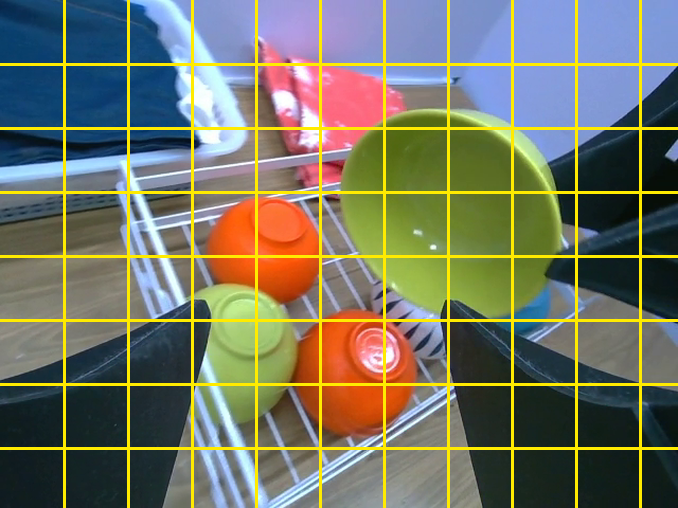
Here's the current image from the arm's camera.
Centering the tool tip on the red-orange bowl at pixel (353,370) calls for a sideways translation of 1.5 cm to the right.
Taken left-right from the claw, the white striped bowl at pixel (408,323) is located 6.9 cm to the right.
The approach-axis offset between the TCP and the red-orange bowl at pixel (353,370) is 5.8 cm.
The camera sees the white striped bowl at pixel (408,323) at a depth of 38.9 cm.
